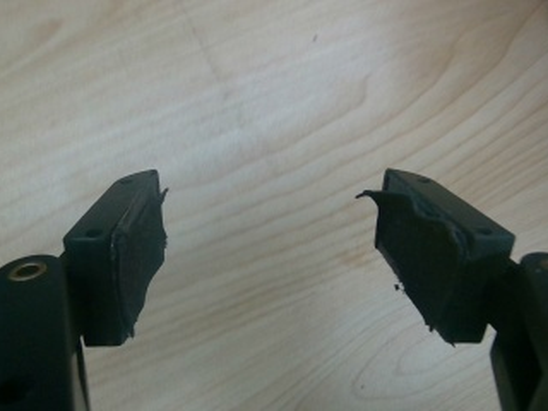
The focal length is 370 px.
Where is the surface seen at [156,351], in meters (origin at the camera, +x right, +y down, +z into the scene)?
(-0.052, 0.065, 0.160)

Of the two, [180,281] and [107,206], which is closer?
[107,206]

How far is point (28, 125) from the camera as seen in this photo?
0.175m

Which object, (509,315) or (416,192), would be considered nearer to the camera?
(509,315)

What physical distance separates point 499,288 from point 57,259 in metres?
0.087

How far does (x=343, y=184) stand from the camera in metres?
0.181

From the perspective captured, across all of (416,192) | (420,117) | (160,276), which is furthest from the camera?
(420,117)

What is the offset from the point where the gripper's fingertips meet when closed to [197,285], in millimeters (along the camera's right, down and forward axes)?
(-31, 41, 59)

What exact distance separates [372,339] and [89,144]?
6.34 inches

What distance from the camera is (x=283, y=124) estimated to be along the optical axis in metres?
0.185

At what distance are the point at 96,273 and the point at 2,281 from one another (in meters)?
0.016

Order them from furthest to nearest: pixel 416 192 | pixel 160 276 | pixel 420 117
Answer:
1. pixel 420 117
2. pixel 160 276
3. pixel 416 192

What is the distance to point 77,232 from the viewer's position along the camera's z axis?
0.236 feet

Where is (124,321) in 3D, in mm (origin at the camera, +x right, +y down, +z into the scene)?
(-32, 24, 76)

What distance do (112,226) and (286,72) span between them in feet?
0.469

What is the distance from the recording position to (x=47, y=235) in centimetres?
16.6

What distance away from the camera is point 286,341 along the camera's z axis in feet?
0.540

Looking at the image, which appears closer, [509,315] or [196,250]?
[509,315]

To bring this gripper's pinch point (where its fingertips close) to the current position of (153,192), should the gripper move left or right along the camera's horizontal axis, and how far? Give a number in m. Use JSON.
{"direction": "left", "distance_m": 0.028}

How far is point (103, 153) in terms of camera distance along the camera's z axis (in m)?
0.175

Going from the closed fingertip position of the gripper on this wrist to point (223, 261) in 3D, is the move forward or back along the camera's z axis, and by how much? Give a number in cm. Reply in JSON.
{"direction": "forward", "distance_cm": 6.2}

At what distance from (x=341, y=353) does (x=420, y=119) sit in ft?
0.392

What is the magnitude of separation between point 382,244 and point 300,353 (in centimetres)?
7.9

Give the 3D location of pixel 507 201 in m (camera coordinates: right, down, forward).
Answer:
(0.111, -0.002, 0.186)

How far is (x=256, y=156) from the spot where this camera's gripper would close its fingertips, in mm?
75

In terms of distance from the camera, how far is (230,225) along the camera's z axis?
0.173 m

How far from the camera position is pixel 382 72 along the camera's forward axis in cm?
19.5
